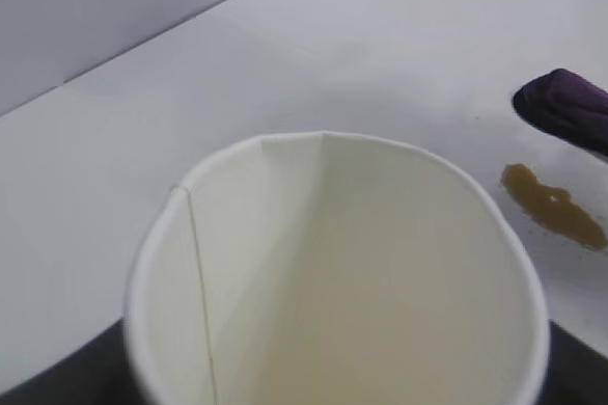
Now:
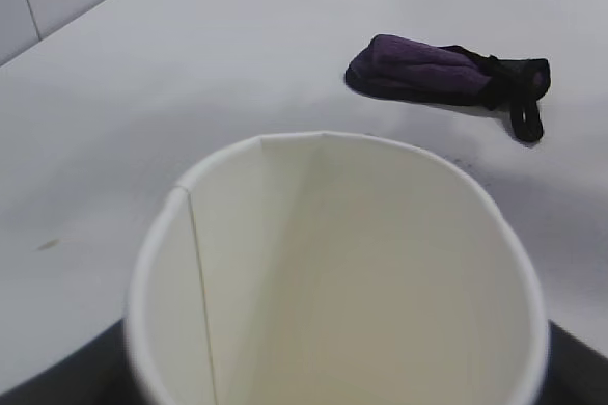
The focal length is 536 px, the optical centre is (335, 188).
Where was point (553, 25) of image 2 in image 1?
out of view
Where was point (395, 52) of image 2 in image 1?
[573, 93]
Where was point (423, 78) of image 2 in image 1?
[592, 125]
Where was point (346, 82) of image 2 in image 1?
[513, 104]
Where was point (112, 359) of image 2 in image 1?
on the gripper
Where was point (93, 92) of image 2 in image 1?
[290, 54]
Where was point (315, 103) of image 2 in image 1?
[480, 118]
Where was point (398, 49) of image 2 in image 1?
[577, 90]
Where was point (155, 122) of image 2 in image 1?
[336, 98]
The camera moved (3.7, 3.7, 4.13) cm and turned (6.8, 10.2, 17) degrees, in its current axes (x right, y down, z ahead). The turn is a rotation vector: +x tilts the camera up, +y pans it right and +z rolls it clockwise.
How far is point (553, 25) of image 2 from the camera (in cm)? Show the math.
In image 1: out of view, so can't triangulate
Depth ≈ 46.4 cm
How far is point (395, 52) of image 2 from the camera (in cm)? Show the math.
In image 1: (573, 93)
Lens distortion: small
Corrected for the turn = (573, 93) rotated by (-6.8, -10.2, -17) degrees = (438, 113)
Parallax in y = 113 − 52 = 61 px
Pixels from centre = 113 − 188 = -75 px
Depth = (focal length × move down − pixels from centre × move ahead) / parallax = (536 × 3.7 − (-75) × 4.13) / 61 = (1983.2 − (-309.75)) / 61 = 2292.95 / 61 = 37.6 cm
